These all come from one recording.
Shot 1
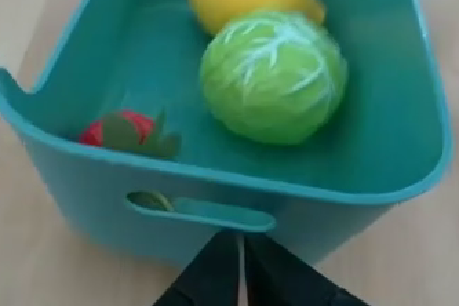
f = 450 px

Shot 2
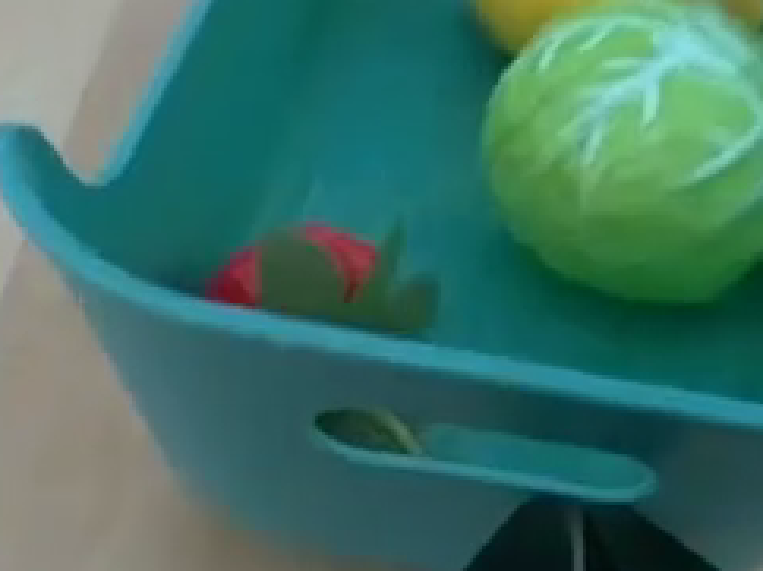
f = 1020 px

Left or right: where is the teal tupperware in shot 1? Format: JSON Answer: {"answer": "right"}
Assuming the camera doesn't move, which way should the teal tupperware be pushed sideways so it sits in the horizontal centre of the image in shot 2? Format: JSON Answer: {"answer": "left"}
